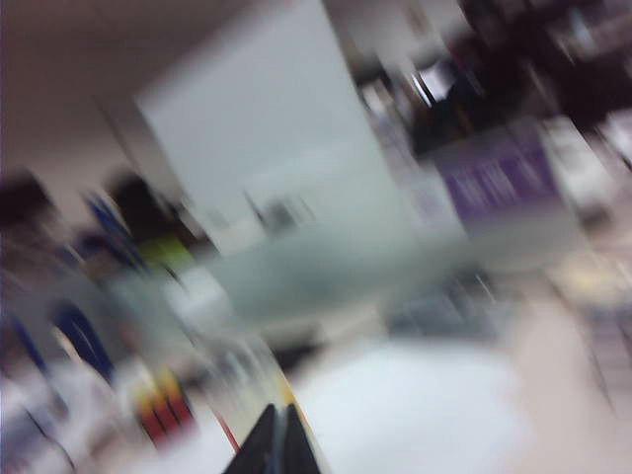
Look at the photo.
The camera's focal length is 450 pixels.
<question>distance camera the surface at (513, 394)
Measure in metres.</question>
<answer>The surface at (513, 394) sits about 0.408 metres away.</answer>
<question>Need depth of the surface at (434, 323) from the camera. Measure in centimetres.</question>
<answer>Its depth is about 54.9 centimetres.</answer>
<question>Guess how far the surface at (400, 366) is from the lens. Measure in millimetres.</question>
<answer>525 millimetres, roughly.</answer>
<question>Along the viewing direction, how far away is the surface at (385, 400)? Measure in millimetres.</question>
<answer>That's 479 millimetres.</answer>
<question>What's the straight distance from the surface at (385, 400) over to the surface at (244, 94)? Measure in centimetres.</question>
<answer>It's about 59.2 centimetres.</answer>
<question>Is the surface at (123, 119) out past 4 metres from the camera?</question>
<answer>No</answer>
